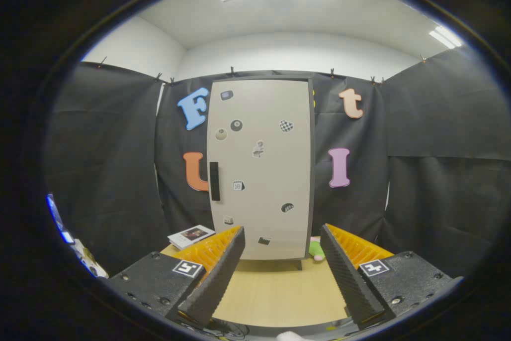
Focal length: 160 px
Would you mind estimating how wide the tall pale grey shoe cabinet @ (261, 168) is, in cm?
approximately 38 cm
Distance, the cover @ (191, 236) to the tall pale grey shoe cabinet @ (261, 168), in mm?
approximately 653 mm
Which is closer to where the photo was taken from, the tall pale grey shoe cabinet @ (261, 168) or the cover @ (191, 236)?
the tall pale grey shoe cabinet
